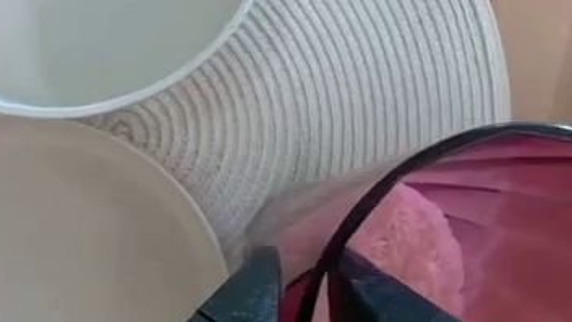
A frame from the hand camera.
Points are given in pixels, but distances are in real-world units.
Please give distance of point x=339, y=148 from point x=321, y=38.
about 5.3 cm
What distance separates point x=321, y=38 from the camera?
about 25.7 cm
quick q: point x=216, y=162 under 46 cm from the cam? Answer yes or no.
yes
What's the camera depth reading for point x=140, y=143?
about 23.9 cm
